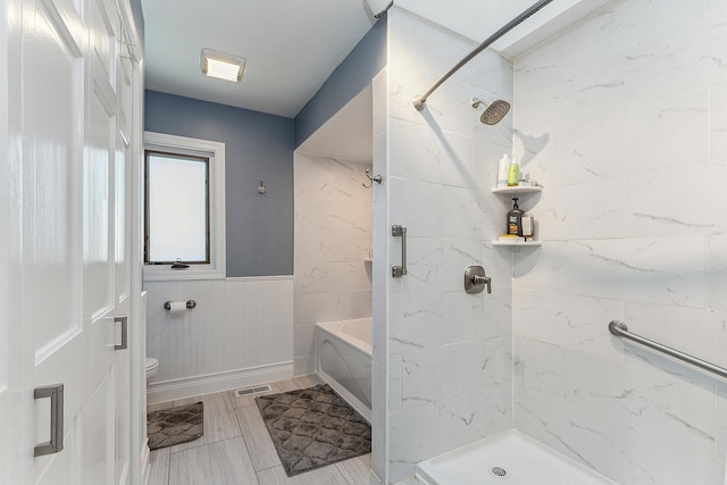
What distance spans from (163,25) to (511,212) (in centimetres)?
238

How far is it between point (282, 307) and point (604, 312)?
252 centimetres

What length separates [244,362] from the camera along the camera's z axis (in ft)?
9.83

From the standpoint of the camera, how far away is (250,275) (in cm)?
304

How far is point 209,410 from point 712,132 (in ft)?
11.0

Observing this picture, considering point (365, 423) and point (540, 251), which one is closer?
point (540, 251)

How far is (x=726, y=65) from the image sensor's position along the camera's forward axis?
1284mm

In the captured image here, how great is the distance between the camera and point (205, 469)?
1862 millimetres

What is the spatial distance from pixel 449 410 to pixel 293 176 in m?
2.41

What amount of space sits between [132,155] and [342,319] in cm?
239

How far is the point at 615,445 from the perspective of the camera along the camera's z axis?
159 centimetres

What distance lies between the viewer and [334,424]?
232 cm

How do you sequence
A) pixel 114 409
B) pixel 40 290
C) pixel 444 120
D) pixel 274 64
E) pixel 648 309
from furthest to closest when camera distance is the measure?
pixel 274 64 → pixel 444 120 → pixel 648 309 → pixel 114 409 → pixel 40 290

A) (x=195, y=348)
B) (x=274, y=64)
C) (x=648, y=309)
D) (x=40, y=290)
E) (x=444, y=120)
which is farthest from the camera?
(x=195, y=348)

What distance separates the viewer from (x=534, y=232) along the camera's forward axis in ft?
6.45

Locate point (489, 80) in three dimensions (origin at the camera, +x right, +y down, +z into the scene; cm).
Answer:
(77, -100, 201)

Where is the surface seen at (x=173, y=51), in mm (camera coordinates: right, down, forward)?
(-1279, -1282, 2201)

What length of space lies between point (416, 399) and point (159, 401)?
220 cm

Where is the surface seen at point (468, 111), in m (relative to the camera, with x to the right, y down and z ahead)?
(0.62, -0.77, 1.93)

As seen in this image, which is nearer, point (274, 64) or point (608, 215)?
point (608, 215)

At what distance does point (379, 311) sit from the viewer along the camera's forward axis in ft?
5.74

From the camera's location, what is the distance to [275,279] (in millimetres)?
3131

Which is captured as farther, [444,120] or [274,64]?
[274,64]
